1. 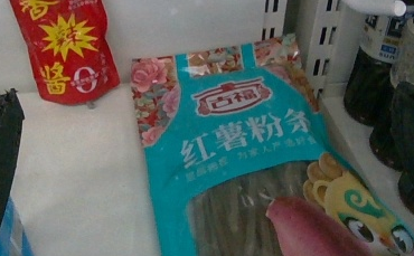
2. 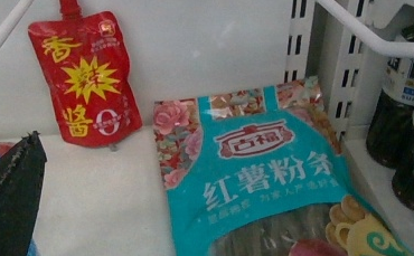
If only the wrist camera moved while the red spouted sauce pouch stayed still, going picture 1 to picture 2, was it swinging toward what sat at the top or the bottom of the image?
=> the top
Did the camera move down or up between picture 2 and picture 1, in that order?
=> down
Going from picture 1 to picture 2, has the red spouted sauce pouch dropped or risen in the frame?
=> dropped
